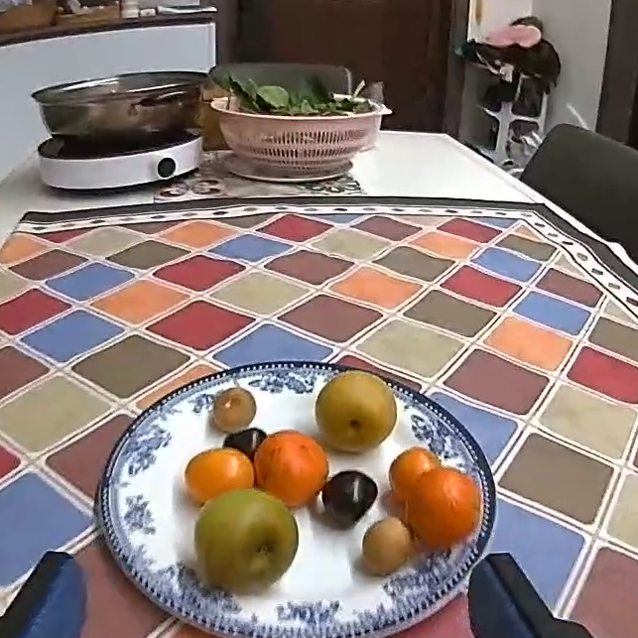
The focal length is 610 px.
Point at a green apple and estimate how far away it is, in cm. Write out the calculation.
Location: (247, 535)
Endpoints: (194, 540), (298, 540)
Size in pixels = 298 − 194 = 104 px
Physical size ≈ 4.7 cm
Distance from the camera = focal length × physical size / size in pixels = 610 × 4.7 / 104 = 27.6 cm
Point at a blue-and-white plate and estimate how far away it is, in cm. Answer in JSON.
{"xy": [324, 602], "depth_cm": 27.2}
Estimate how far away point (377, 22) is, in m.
2.08
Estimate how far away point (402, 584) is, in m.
0.28
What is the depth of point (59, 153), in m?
0.78
